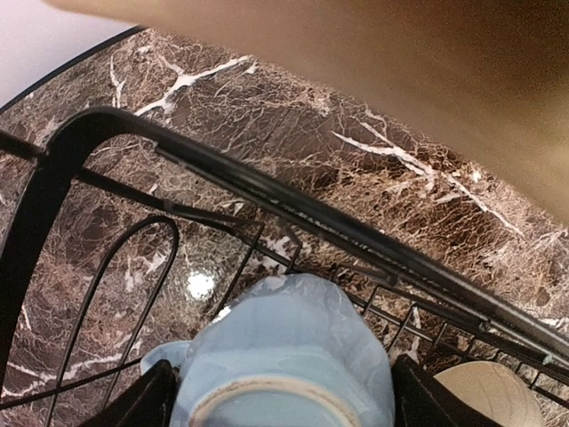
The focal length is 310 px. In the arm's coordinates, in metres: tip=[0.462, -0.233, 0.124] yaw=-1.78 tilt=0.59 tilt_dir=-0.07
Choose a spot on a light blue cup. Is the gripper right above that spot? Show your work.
Light blue cup: at (284, 342)
Going straight down, the gripper lands at: (284, 376)
Error right in the picture ~ 0.001 m
Error up in the picture ~ 0.018 m
Picture right, in the arm's axes = (cos(yaw), sin(yaw)) = (cos(-1.78), sin(-1.78)) = (-0.208, -0.978)
Picture up, in the arm's axes = (-sin(yaw), cos(yaw)) = (0.978, -0.208)
Move = error right * picture right + error up * picture up = 0.001 * (-0.208, -0.978) + 0.018 * (0.978, -0.208) = (0.017, -0.005) m
Goal = tip + move = (0.462, -0.233) + (0.017, -0.005) = (0.479, -0.238) m
Distance to move = sqrt(0.017**2 + (-0.005)**2) = 0.018 m
Lined up (within 0.02 m)? 0.018 < 0.02, so yes
